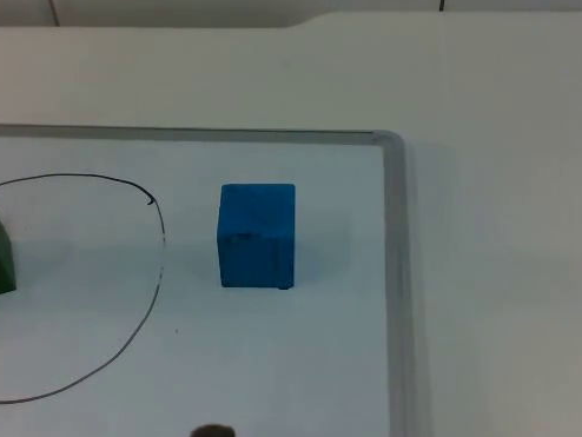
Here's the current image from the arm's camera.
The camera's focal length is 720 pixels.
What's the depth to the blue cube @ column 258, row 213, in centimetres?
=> From the viewpoint of this photo, the blue cube @ column 258, row 213 is 45.9 centimetres away.
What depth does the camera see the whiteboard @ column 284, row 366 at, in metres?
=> From the lens, the whiteboard @ column 284, row 366 is about 0.443 metres away.
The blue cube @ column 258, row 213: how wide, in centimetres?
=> The estimated width of the blue cube @ column 258, row 213 is 4.8 centimetres.
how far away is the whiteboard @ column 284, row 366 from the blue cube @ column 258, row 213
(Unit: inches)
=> The 3D distance between the blue cube @ column 258, row 213 and the whiteboard @ column 284, row 366 comes to 3.9 inches.
